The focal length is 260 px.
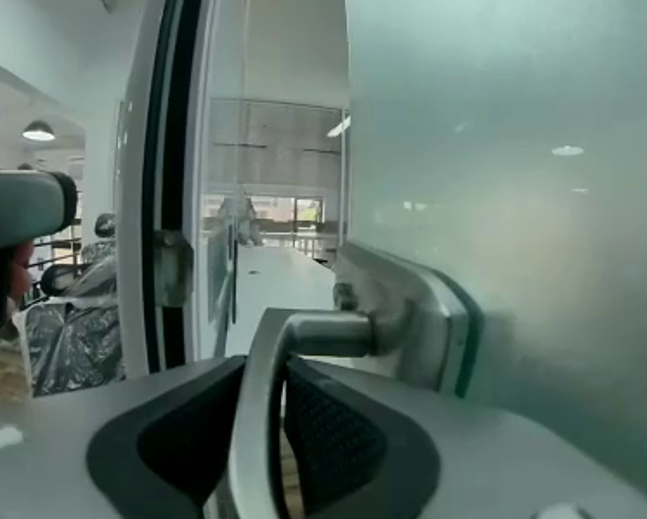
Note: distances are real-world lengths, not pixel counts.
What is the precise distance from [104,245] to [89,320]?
1.797 ft

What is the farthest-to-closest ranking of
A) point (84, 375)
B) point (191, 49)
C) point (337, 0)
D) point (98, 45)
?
point (337, 0), point (98, 45), point (84, 375), point (191, 49)

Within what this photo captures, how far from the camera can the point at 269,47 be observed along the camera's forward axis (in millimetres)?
2515

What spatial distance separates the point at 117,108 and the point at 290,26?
2.30 m

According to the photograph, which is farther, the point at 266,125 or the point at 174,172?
the point at 266,125

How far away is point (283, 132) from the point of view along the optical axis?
121.36 inches

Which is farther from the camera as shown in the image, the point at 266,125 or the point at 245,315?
the point at 266,125

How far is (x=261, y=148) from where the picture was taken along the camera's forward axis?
10.110 feet

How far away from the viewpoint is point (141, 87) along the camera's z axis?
0.580ft

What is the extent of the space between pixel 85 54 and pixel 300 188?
319.9 centimetres

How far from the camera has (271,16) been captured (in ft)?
7.81

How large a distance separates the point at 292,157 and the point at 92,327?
2.95m

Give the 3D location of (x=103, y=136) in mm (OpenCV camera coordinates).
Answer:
(-2401, -1345, 2079)

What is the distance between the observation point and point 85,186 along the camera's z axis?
2.18m

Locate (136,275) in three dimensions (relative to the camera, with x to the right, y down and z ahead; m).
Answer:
(-0.172, 0.018, 0.206)

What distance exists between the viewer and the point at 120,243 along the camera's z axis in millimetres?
197

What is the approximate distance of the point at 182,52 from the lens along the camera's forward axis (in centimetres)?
19.0

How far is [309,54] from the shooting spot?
266.0 centimetres

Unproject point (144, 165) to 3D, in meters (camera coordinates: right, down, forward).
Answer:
(-0.160, -0.084, 0.193)

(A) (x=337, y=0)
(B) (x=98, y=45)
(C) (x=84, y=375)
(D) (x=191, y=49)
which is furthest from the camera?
(A) (x=337, y=0)

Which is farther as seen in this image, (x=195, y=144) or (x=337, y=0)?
(x=337, y=0)

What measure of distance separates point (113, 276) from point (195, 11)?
1.08 metres

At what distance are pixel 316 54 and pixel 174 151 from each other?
3443 millimetres
